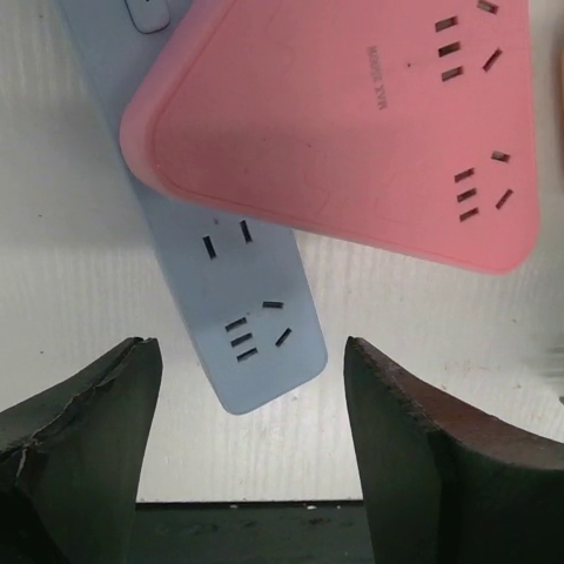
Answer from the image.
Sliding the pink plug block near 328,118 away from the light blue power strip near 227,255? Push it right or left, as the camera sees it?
right
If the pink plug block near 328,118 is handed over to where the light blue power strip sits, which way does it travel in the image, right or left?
left
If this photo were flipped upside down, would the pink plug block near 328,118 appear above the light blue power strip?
no
